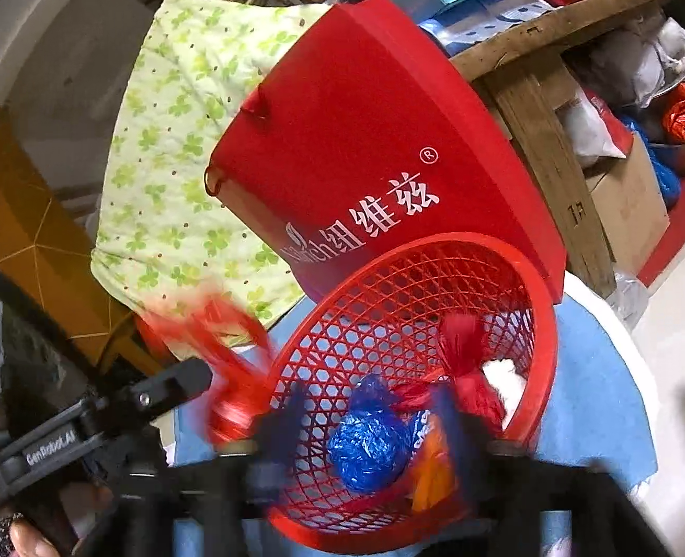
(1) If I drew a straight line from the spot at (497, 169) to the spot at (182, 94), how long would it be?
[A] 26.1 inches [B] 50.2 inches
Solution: [B]
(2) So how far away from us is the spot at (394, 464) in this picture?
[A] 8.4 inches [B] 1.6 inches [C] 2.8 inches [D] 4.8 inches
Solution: [A]
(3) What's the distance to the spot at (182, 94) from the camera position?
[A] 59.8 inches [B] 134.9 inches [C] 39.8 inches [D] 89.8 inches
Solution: [C]
